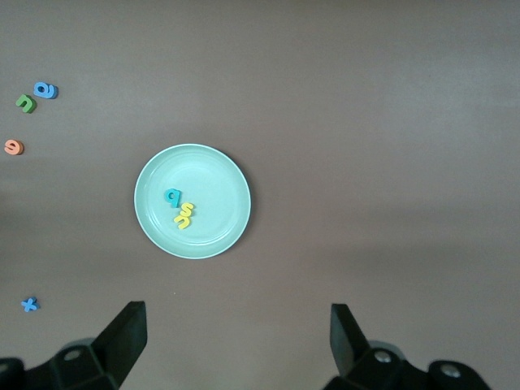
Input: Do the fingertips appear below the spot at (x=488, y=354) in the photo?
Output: No.
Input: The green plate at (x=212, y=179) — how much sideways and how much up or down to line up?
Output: Roughly 7.1 cm to the left and 4.5 cm up.
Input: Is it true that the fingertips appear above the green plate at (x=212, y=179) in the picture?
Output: No.
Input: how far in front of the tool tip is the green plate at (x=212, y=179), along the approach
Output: I'd say 38.8 cm.
